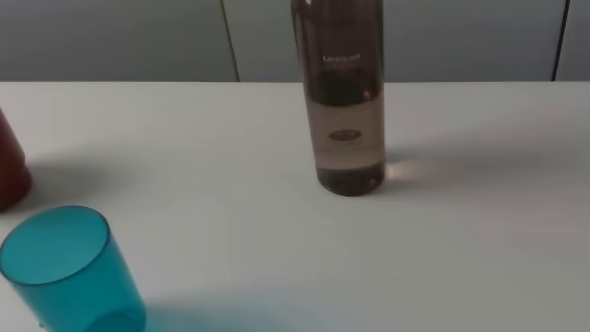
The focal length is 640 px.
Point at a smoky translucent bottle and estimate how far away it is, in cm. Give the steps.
Position in the image: (338, 100)
Edge pixels: (305, 98), (383, 97)
Span in the image = sqrt((383 - 305)^2 + (98 - 97)^2) = 78 px
Real span ≈ 6.2 cm
Depth = focal length * real span / span in the image = 640 * 6.2 / 78 = 50.9 cm
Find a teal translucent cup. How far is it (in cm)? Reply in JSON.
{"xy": [72, 282], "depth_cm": 38.2}
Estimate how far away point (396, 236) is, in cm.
51.8
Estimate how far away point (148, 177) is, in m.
0.581
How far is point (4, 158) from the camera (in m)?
0.554
